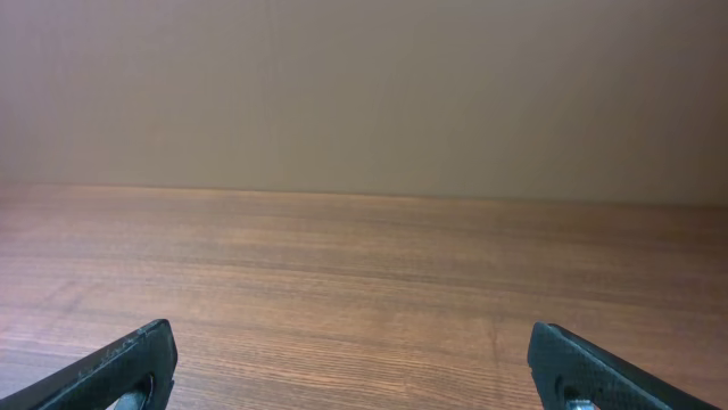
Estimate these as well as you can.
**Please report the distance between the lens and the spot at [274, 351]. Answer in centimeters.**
33.4 cm

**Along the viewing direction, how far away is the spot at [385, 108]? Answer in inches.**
22.2 in

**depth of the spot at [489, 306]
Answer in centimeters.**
37.8 cm

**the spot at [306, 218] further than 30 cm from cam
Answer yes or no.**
Yes

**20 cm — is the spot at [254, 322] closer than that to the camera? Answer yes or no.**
No

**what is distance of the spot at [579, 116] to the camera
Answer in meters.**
0.527 m

